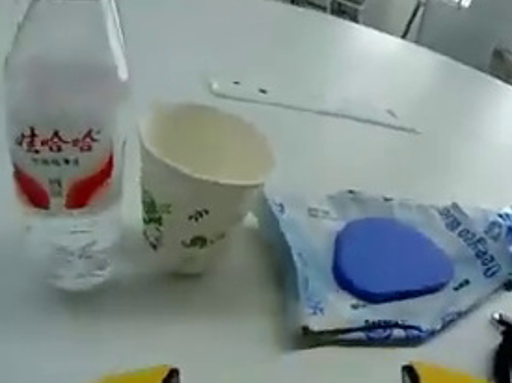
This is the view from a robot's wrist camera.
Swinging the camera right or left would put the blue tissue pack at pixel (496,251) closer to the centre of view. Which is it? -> right
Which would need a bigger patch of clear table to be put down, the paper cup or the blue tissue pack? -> the blue tissue pack
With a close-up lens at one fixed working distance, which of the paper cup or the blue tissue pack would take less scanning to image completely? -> the paper cup
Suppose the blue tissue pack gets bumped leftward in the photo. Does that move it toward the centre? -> yes
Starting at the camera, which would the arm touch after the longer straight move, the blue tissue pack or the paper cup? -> the blue tissue pack
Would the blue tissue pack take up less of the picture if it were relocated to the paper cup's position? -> no
